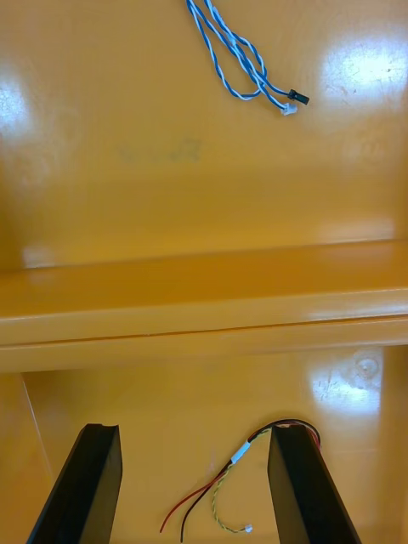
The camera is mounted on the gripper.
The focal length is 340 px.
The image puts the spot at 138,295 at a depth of 17 centimeters.
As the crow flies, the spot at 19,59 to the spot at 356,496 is 41 centimeters.
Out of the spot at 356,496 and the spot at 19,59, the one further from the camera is the spot at 356,496.
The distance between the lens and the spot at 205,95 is 19 centimeters.
